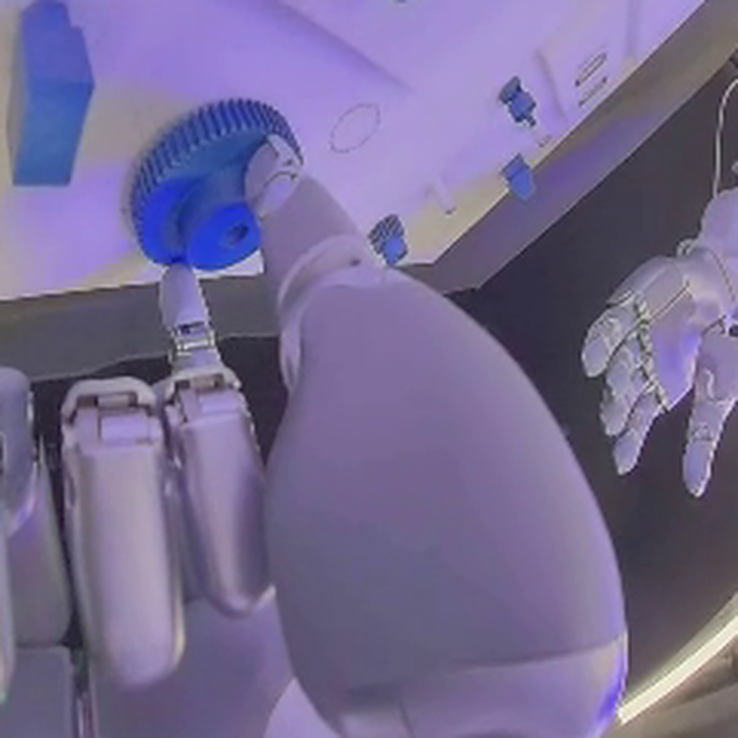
Q1. What's the range from the camera to the point at 568,90? (Unit: centimeters)
A1. Around 22.1 centimetres.

Q2. Checking: how far is the point at 338,32 from my camera right now? (Unit: centimeters)
A2. Around 9.8 centimetres.

Q3. Which is the closer of the two, the gear located at 206,188 or the point at 592,29?
A3. The gear located at 206,188.

Q4. I need the actual distance from the point at 592,29 to the gear located at 206,188, not the on-screen one. (Unit: centimeters)
A4. Around 21.0 centimetres.

Q5. Give me the difference in range between the point at 160,111 and the point at 53,120, the first being farther. (Unit: centimeters)
A5. Around 4.1 centimetres.

Q6. i need the depth for the point at 194,225
(Unit: centimeters)
A6. Around 11.1 centimetres.

Q7. Determine the distance from the point at 338,32 to the point at 194,225. (Unit: centimeters)
A7. Around 6.1 centimetres.

